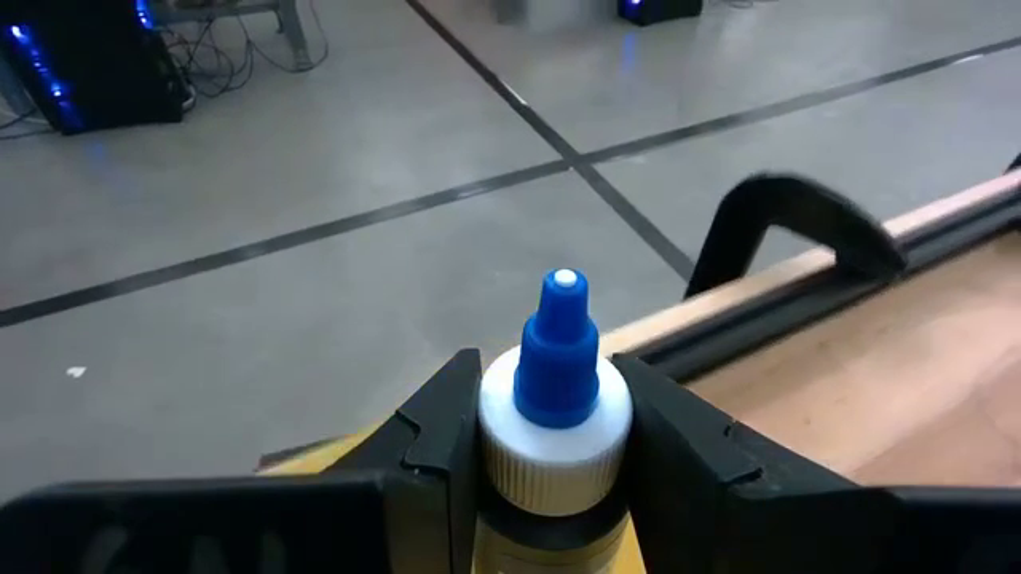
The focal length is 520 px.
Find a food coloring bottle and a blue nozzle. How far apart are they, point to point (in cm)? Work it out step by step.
Food coloring bottle: at (555, 418), depth ≈ 8.3 cm
Blue nozzle: at (560, 345), depth ≈ 7.9 cm
Offset across the image ≈ 1.2 cm
Depth offset = 8.3 - 7.9 = 0.4 cm
Total distance = √(offset across the image² + depth offset²) = √(1.2² + 0.4²) = 1.3 cm
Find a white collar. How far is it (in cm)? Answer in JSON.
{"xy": [549, 455], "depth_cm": 8.0}
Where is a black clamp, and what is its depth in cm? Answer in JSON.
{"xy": [792, 224], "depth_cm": 28.4}
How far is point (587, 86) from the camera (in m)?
2.170
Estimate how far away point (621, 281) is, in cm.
140.3
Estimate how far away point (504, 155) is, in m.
1.879
